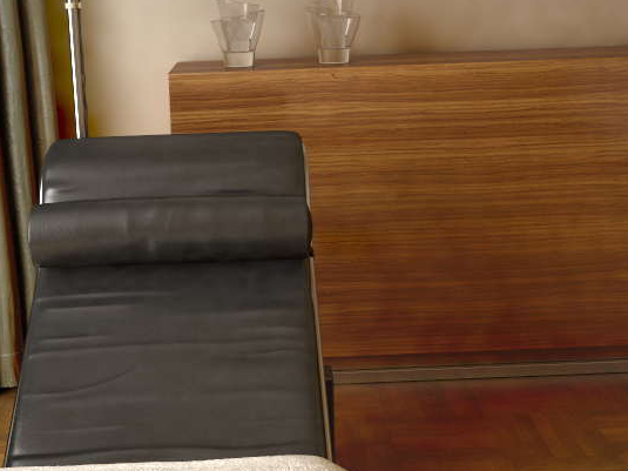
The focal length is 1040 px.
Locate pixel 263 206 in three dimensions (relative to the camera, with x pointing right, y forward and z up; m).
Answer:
(-0.10, 2.07, 0.06)

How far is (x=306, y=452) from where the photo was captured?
1.83 metres

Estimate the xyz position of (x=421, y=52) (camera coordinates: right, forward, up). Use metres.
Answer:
(0.33, 3.20, 0.57)

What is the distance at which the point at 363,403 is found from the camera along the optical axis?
2.85m

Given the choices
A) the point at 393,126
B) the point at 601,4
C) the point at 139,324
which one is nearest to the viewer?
the point at 139,324

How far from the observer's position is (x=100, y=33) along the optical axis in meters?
3.12

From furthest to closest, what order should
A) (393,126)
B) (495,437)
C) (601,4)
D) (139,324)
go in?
(601,4)
(393,126)
(495,437)
(139,324)

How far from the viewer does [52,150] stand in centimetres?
224

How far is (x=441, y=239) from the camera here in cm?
288

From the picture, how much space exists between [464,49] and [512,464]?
132 cm

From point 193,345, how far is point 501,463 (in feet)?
2.94

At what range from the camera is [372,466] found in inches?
97.9

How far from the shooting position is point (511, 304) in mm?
2943

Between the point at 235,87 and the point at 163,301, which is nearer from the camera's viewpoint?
the point at 163,301

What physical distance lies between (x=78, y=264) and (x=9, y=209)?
945mm

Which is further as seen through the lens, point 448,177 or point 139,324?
point 448,177

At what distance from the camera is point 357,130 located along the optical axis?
279 centimetres

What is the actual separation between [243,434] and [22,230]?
51.8 inches

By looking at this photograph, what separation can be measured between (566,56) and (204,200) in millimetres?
1269

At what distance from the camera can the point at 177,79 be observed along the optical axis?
273 centimetres

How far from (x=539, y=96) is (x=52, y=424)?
1599 mm

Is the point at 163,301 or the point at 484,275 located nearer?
the point at 163,301

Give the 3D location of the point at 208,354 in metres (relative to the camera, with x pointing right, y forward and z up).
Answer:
(-0.20, 1.98, -0.22)
